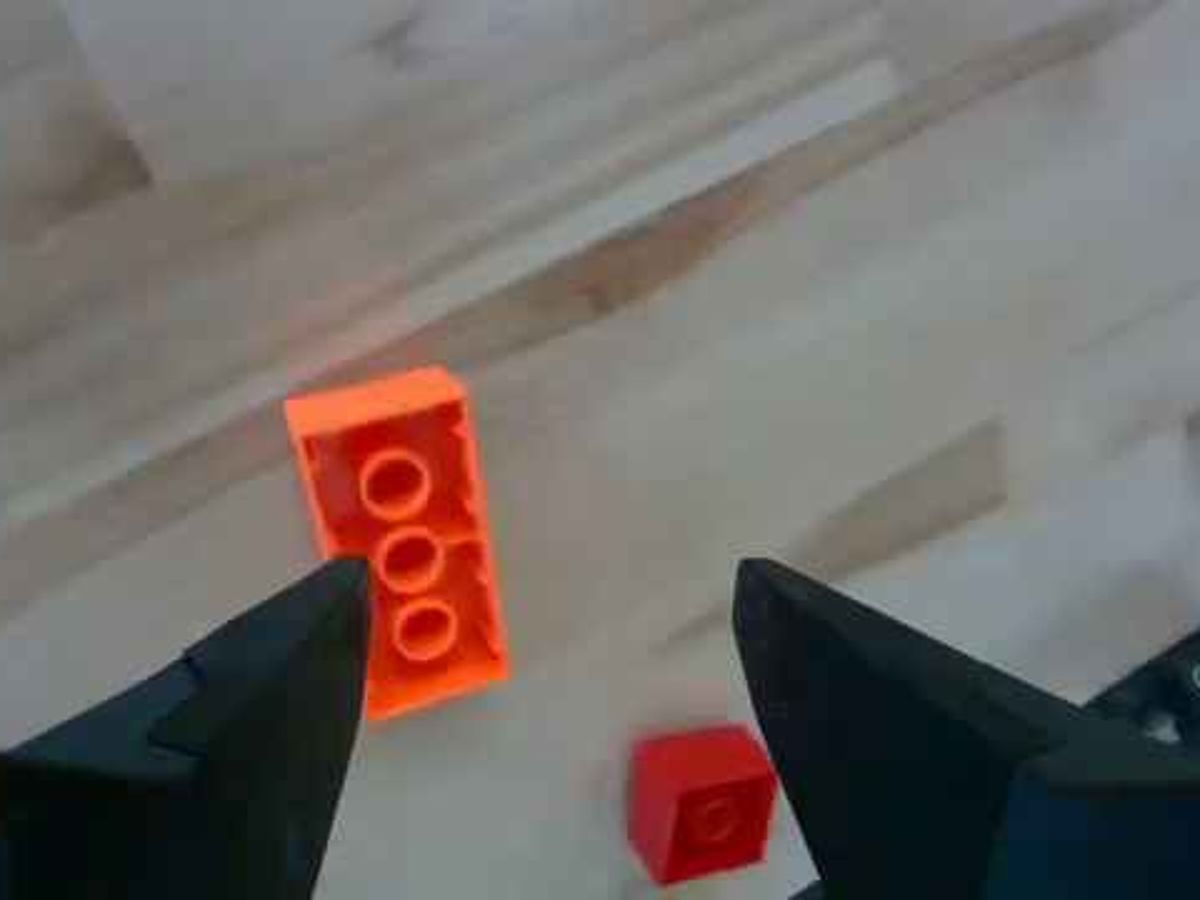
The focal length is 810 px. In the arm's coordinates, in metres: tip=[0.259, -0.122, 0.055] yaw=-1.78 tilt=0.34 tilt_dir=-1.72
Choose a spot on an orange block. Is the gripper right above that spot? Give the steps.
Orange block: at (383, 441)
Where the gripper would land: (458, 477)
Offset right in the image ~ -0.014 m
Offset up in the image ~ 0.008 m
Image right, in the arm's axes = (cos(yaw), sin(yaw)) = (cos(-1.78), sin(-1.78)) = (-0.208, -0.978)
Image up, in the arm's axes = (-sin(yaw), cos(yaw)) = (0.978, -0.208)
Move = offset right * image right + offset up * image up = -0.014 * (-0.208, -0.978) + 0.008 * (0.978, -0.208) = (0.011, 0.012) m
Target = tip + move = (0.259, -0.122) + (0.011, 0.012) = (0.270, -0.110) m
Length of the move = sqrt(0.011**2 + 0.012**2) = 0.016 m
Lined up (within 0.02 m)? 0.016 < 0.02, so yes
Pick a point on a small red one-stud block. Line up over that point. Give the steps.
Small red one-stud block: at (701, 791)
Where the gripper would land: (458, 477)
Offset right in the image ~ 0.063 m
Offset up in the image ~ -0.093 m
Image right, in the arm's axes = (cos(yaw), sin(yaw)) = (cos(-1.78), sin(-1.78)) = (-0.208, -0.978)
Image up, in the arm's axes = (-sin(yaw), cos(yaw)) = (0.978, -0.208)
Move = offset right * image right + offset up * image up = 0.063 * (-0.208, -0.978) + (-0.093) * (0.978, -0.208) = (-0.104, -0.042) m
Target = tip + move = (0.259, -0.122) + (-0.104, -0.042) = (0.155, -0.164) m
Length of the move = sqrt((-0.104)**2 + (-0.042)**2) = 0.112 m
Lined up before moving (within 0.02 m)? 0.112 >= 0.02, so no
